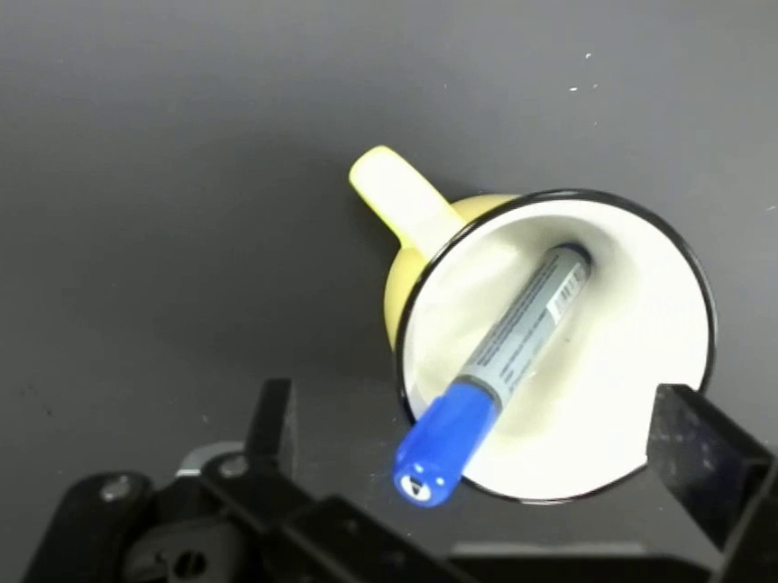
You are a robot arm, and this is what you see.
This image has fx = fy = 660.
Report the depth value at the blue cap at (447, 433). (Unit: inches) Approximately 7.4 in.
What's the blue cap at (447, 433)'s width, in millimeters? Approximately 18 mm.
